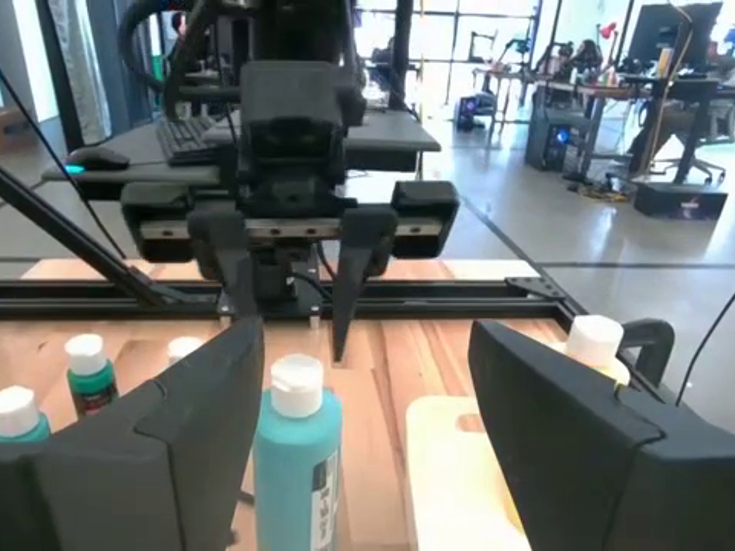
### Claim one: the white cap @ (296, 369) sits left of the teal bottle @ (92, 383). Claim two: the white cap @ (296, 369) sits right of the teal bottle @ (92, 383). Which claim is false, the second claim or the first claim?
the first claim

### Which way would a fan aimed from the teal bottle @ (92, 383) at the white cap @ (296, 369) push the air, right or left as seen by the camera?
right

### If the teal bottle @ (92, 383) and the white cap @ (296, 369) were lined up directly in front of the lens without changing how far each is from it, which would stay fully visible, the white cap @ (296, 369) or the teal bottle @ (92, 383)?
the white cap

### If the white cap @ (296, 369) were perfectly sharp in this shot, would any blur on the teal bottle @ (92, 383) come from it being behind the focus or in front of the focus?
behind the focus

